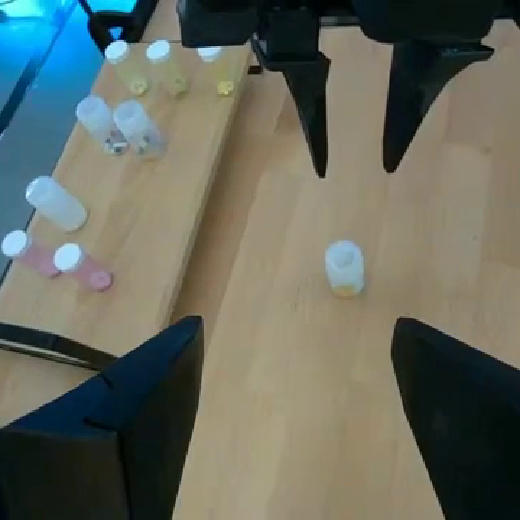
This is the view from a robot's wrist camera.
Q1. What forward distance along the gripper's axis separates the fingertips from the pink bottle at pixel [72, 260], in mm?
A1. ~293 mm.

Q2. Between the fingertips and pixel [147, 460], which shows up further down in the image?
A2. Pixel [147, 460].

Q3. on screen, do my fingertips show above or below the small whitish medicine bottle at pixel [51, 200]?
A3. Below.

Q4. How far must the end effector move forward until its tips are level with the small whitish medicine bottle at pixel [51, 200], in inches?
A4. ~14.1 in.

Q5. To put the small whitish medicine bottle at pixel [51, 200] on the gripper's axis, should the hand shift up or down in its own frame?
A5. Down.

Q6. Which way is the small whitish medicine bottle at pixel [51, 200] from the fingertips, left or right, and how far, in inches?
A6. Left by 8.4 in.

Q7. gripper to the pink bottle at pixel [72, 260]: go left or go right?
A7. Left.

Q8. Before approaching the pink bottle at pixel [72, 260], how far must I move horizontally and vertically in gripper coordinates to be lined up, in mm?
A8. Left by 173 mm and down by 82 mm.

